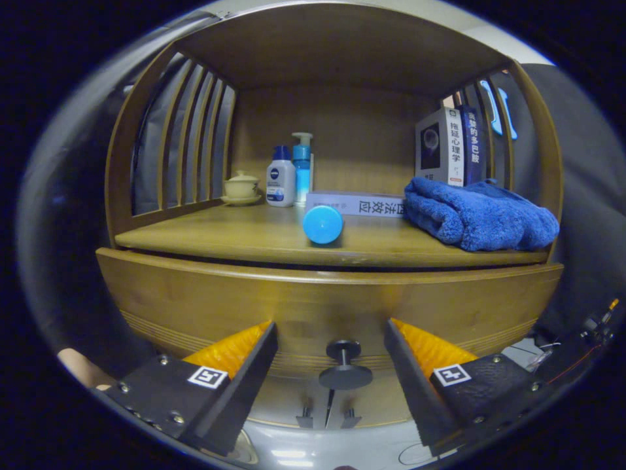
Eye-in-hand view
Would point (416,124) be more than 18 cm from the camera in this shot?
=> yes
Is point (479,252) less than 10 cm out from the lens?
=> no
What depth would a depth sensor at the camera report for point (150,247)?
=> Close to 17.7 cm.
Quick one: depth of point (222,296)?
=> Depth: 13.7 cm.
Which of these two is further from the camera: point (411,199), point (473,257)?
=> My answer is point (411,199).
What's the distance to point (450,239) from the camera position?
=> 17.0 cm or so.
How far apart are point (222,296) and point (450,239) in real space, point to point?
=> That's roughly 20.0 cm.
